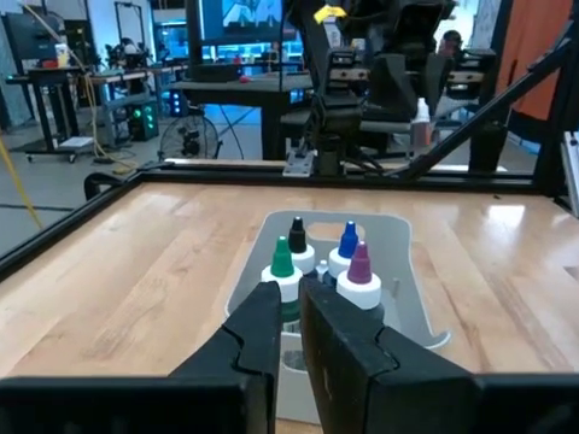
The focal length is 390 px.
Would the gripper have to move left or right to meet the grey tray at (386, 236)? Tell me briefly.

Easy: right.

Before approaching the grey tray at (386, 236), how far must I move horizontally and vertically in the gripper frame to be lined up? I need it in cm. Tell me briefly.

Go 12.4 centimeters to the right and 9.0 centimeters down.

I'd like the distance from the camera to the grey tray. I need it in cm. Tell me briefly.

Close to 38.2 centimeters.

